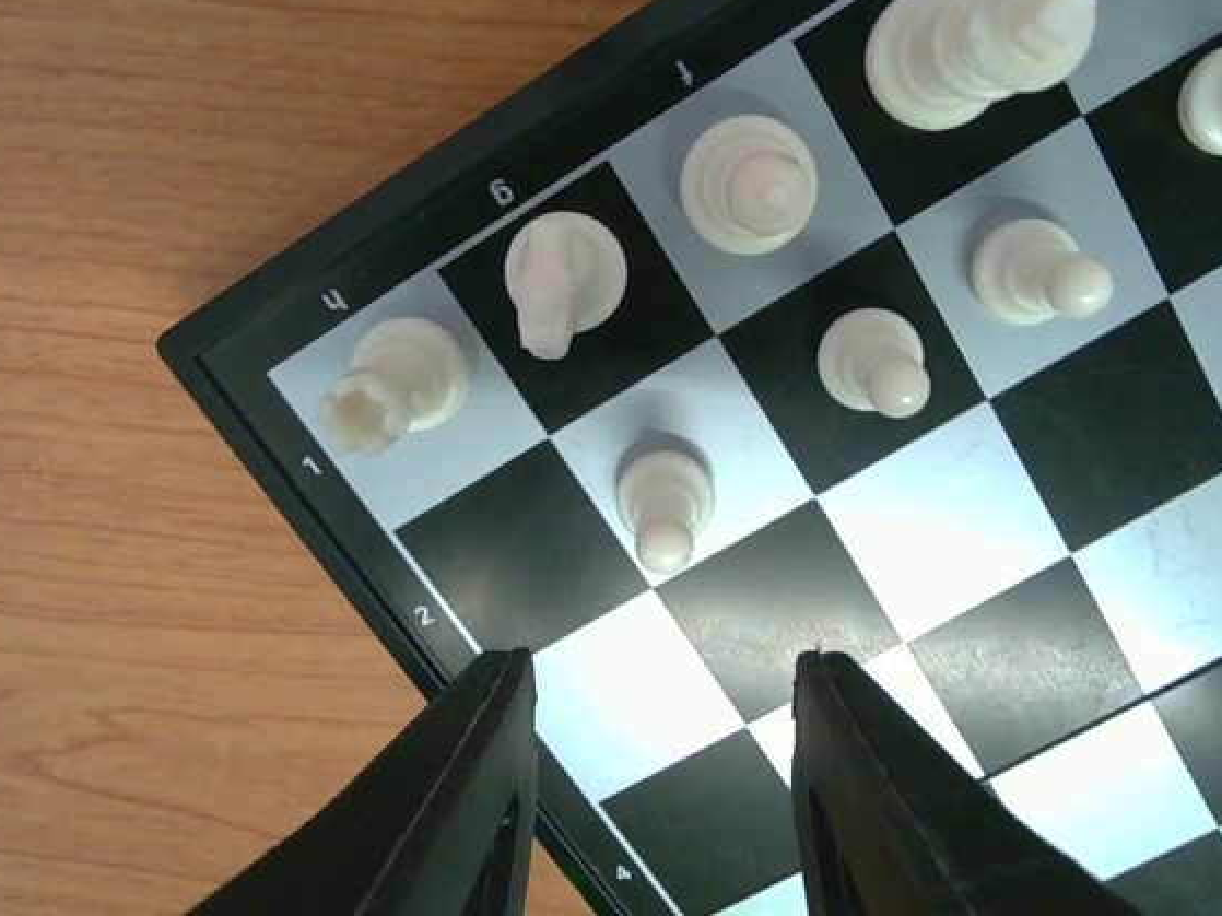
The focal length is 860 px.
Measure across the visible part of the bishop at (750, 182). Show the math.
Physical span ≈ 1.9 cm
Endpoints: (701, 233), (798, 135)
Span in the image = sqrt((798 - 701)^2 + (233 - 135)^2) = 138 px
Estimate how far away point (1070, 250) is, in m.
0.124
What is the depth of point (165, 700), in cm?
16.9
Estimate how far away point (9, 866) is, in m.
0.179
